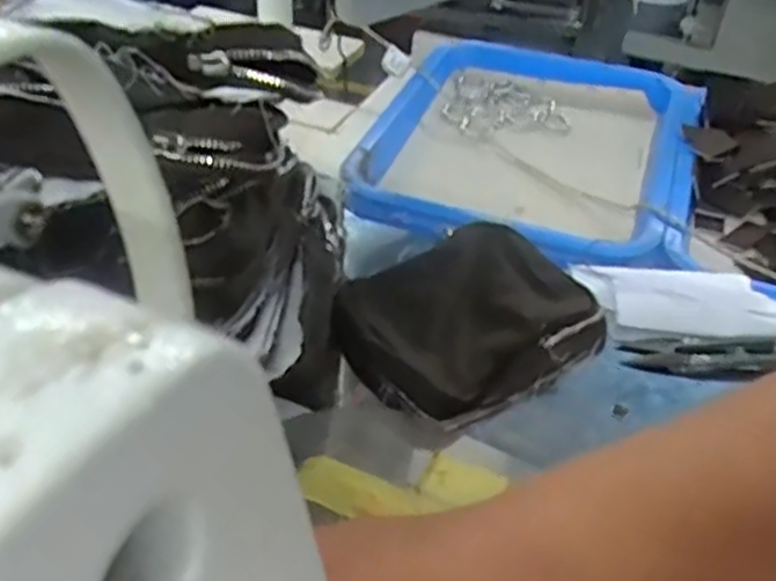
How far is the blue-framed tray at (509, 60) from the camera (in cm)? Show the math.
Endpoints: (345, 161), (689, 221)
True size ≈ 27.5 cm
Size in pixels = sqrt((689 - 345)^2 + (221 - 161)^2) = 349 px
Focal length ≈ 790 px
Distance from the camera = focal length * true size / size in pixels = 790 * 27.5 / 349 = 62.2 cm
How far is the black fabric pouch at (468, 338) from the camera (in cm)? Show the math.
Endpoints: (361, 383), (572, 277)
True size ≈ 13.2 cm
Size in pixels = sqrt((572 - 361)^2 + (383 - 277)^2) = 236 px
Distance from the camera = focal length * true size / size in pixels = 790 * 13.2 / 236 = 44.2 cm
